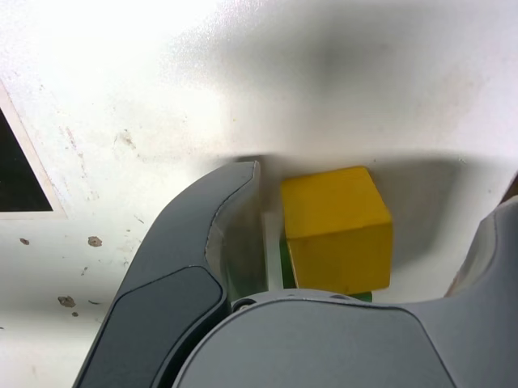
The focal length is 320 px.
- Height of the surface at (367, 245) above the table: 1.6 inches.
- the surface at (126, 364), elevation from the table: 3.8 inches.
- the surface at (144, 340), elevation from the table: 3.7 inches.
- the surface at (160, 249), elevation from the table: 2.7 inches.
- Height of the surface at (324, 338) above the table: 3.9 inches.
